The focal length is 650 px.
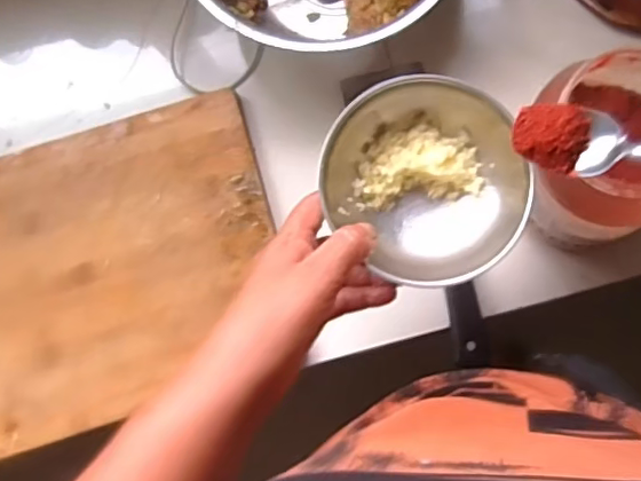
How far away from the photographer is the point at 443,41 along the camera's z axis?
60.3cm

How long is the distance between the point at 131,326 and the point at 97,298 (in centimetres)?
4.1

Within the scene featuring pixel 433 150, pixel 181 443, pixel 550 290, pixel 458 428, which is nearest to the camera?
pixel 458 428

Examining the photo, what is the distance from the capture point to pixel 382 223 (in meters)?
0.448

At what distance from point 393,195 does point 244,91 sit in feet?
0.762

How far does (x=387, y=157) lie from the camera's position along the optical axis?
439mm

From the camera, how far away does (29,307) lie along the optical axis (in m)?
0.612

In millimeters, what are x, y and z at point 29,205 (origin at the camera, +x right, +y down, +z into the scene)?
(-249, -35, 621)

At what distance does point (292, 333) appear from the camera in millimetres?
369

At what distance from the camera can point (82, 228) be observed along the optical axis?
0.612 m

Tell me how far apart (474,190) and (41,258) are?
0.391m

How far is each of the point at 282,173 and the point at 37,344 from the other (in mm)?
250

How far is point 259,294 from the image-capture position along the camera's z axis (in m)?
0.376

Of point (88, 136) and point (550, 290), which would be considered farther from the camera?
point (88, 136)

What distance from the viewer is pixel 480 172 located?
1.433 ft

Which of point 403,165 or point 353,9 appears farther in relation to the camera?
point 353,9

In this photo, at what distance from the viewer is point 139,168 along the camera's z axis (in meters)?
0.608

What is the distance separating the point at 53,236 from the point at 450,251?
1.204 ft

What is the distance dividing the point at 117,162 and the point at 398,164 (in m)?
0.291

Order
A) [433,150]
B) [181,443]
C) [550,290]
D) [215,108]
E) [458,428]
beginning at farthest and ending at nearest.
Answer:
[215,108]
[550,290]
[433,150]
[181,443]
[458,428]

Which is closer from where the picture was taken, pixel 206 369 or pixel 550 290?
pixel 206 369

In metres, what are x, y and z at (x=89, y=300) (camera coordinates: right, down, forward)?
(-0.191, 0.047, 0.603)

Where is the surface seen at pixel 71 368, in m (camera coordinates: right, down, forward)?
(-0.199, 0.102, 0.591)
